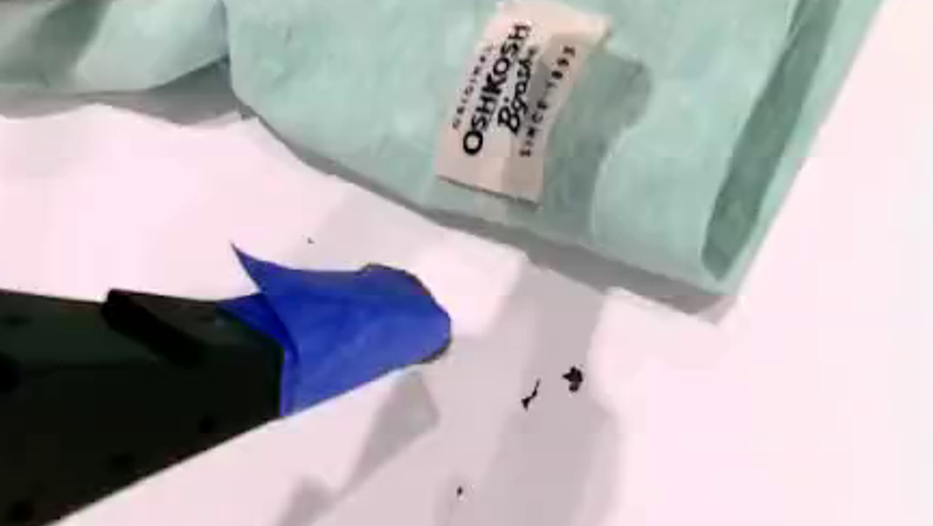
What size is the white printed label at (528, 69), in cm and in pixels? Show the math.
Actual size ≈ 2.3 cm
Edges: (480, 190), (556, 2)
Size in pixels = √((556 − 480)² + (190 − 2)²) = 203 px
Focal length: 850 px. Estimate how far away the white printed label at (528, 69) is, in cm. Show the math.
Distance = focal length × actual size ÷ size in pixels = 850 × 2.3 ÷ 203 = 9.6 cm
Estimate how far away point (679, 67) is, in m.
0.090
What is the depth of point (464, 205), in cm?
10.7
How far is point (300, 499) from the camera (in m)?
0.122
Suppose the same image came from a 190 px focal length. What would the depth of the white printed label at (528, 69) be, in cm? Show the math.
Distance = focal length × actual size ÷ size in pixels = 190 × 2.3 ÷ 203 = 2.2 cm
